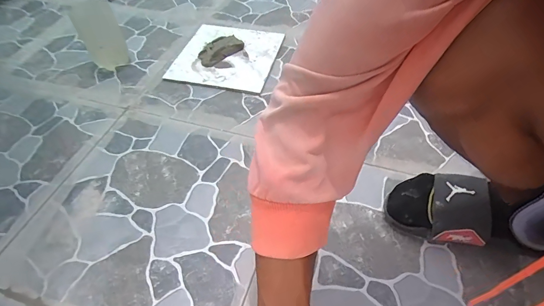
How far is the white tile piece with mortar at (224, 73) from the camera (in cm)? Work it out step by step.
Edge pixels: (163, 78), (284, 34)
Physical size: about 33.5 cm
Size in pixels = sqrt((284 - 163)^2 + (78 - 34)^2) = 129 px
Focal length: about 330 px
Distance from the camera = focal length * physical size / size in pixels = 330 * 33.5 / 129 = 85.7 cm
